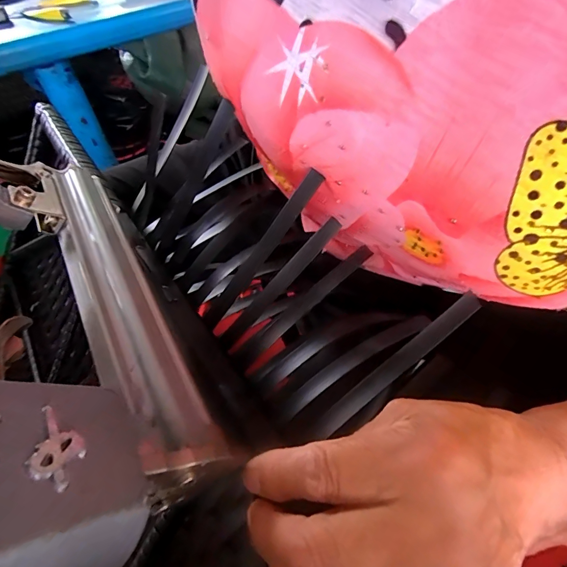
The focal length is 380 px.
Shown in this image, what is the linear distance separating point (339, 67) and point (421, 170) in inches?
2.09

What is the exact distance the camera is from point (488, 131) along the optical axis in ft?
0.44

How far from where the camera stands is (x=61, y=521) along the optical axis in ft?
0.26

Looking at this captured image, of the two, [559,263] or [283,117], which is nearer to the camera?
[559,263]

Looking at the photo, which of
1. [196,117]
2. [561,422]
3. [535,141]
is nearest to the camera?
[535,141]

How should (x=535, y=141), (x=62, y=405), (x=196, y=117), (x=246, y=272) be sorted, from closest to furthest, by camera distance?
(x=62, y=405)
(x=535, y=141)
(x=246, y=272)
(x=196, y=117)

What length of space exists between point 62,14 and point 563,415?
2.568 ft

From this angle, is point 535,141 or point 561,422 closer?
point 535,141

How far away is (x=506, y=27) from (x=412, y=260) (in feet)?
0.34

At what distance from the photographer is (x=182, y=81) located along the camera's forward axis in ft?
3.91

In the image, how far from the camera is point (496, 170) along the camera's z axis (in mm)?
139

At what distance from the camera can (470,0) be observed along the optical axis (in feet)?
0.40

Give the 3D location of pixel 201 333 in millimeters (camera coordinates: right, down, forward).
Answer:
(-45, 28, 214)

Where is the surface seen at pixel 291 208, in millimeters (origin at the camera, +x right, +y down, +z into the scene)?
(4, -40, 201)

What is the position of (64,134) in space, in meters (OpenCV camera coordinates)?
(-0.209, -0.143, 0.369)

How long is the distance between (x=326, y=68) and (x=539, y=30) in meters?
0.07

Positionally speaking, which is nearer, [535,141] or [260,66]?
[535,141]

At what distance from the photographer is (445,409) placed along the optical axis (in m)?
0.15

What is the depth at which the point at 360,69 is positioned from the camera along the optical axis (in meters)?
0.15

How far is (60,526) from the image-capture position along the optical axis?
8.0cm

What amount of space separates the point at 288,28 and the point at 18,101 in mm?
1356

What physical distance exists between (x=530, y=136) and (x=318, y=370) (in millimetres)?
131

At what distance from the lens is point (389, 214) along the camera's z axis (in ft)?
0.58
